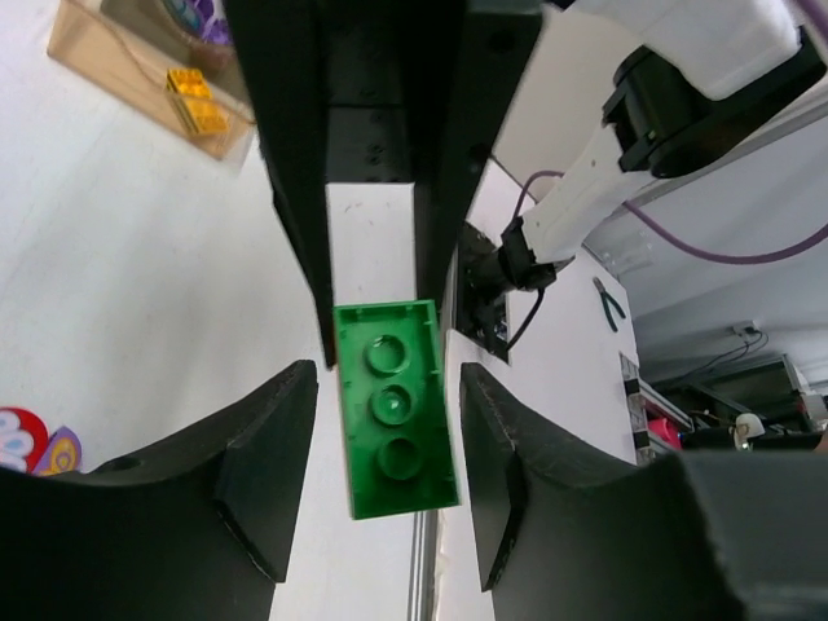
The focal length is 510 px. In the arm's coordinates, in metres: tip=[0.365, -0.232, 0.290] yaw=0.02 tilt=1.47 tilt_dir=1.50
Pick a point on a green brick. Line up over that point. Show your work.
Green brick: pixel (395, 423)
Going straight down, the gripper lands at: (357, 386)
Gap right in the picture ≈ 0.010 m
Gap up in the picture ≈ -0.011 m
Picture right, in the arm's axes = (cos(yaw), sin(yaw)) = (cos(0.02), sin(0.02)) = (1.000, 0.020)
Picture up, in the arm's axes = (-sin(yaw), cos(yaw)) = (-0.020, 1.000)
Move = gap right × picture right + gap up × picture up = 0.010 × (1.000, 0.020) + (-0.011) × (-0.020, 1.000) = (0.010, -0.011) m
Target = tip + move = (0.365, -0.232) + (0.010, -0.011) = (0.375, -0.243) m
Length of the move = √(0.010² + (-0.011)²) = 0.015 m
Lined up to begin with (within 0.02 m)? 0.015 < 0.02, so yes
